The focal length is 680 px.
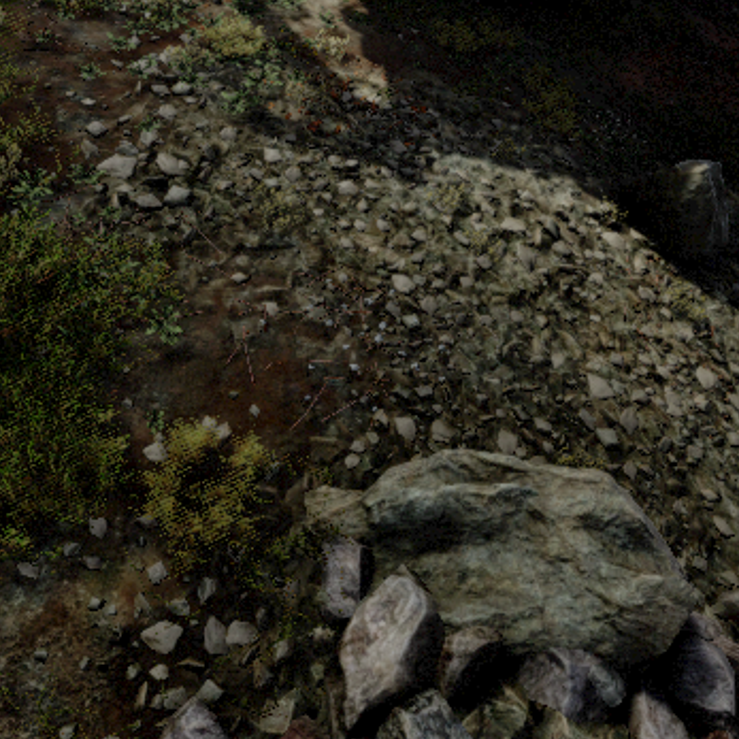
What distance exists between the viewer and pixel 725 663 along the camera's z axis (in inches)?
168

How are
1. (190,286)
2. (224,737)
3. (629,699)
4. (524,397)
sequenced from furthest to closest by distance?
(524,397)
(190,286)
(629,699)
(224,737)

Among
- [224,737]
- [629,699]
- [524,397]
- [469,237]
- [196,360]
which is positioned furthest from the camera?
[469,237]

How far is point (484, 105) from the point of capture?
755 centimetres

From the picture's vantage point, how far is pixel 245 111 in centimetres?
631

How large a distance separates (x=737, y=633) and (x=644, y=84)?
6.95 metres

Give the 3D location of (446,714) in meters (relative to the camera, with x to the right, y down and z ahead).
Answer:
(0.38, 1.67, 3.67)

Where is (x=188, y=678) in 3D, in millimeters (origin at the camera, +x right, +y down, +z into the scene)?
(-957, 1582, 3840)

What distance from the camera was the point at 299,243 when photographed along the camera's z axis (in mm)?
5622

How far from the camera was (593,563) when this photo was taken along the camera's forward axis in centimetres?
401

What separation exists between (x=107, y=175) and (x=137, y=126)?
0.62m

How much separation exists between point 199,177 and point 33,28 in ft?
7.93

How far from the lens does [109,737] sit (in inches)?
142

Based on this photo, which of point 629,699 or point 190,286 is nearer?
point 629,699

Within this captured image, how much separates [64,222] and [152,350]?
132 cm

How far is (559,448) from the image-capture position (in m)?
5.33

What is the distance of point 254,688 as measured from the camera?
12.8ft

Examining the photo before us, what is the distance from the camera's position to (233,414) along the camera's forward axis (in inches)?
184

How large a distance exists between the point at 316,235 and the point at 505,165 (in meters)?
2.55

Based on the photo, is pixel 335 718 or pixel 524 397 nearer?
pixel 335 718

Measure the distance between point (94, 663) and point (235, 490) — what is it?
112 cm

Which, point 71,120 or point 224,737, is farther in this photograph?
point 71,120

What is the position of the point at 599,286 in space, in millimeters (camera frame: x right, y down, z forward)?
(2180, -828, 6455)
